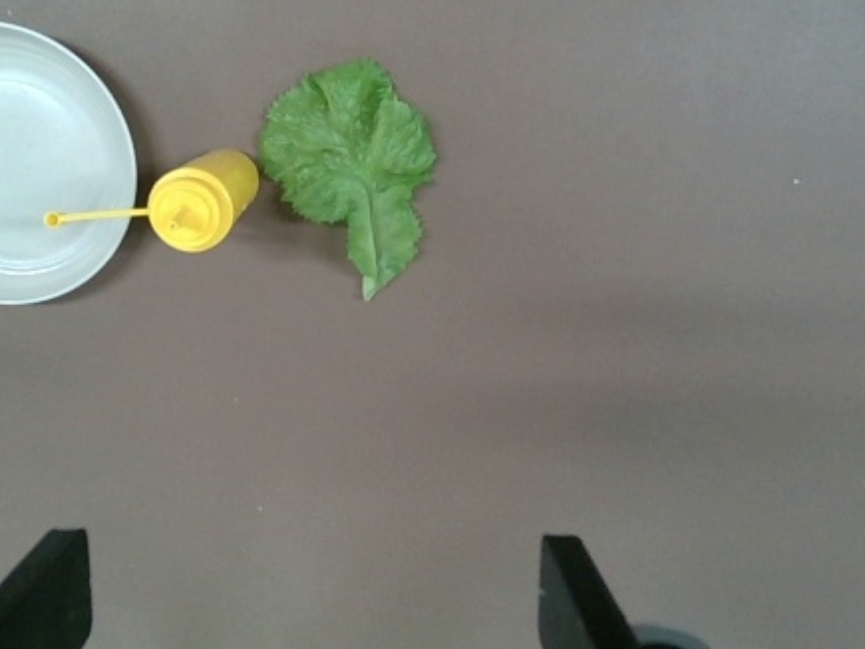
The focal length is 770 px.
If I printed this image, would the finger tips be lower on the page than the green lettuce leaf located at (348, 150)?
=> Yep.
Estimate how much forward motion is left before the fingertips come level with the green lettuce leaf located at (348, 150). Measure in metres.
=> 0.401 metres in the pointing direction.
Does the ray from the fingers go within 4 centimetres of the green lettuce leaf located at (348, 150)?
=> nope
